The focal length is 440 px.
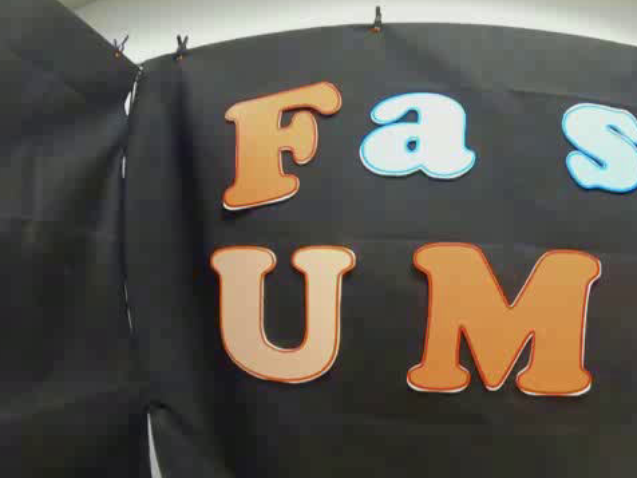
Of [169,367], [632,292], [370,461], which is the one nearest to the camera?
[632,292]

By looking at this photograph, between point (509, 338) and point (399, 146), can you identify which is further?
point (399, 146)

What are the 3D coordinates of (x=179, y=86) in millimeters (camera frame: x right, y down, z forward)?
(-367, -464, 1021)

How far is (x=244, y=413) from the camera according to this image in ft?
2.718

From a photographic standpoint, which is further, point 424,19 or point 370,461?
point 424,19

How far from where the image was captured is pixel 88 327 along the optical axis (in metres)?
0.776

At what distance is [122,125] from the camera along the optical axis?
984mm

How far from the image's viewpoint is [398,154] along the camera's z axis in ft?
2.691

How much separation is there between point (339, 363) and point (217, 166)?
1.790 ft

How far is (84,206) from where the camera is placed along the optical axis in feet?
2.718

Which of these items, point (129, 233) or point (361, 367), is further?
point (129, 233)

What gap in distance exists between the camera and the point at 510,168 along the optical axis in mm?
754

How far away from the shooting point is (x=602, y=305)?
25.49 inches

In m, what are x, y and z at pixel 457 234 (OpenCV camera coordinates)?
(0.250, -0.014, 0.751)

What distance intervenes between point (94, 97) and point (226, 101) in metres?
0.327

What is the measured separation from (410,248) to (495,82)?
0.455 metres

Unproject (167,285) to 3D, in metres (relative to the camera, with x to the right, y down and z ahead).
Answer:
(-0.339, 0.105, 0.914)

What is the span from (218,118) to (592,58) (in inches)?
34.10

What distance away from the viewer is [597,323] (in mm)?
644

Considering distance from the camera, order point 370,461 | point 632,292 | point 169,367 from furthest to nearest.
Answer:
point 169,367 → point 370,461 → point 632,292

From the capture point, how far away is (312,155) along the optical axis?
2.854ft

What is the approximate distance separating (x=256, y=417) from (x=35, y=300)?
1.716 ft

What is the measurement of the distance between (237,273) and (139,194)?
0.346 metres
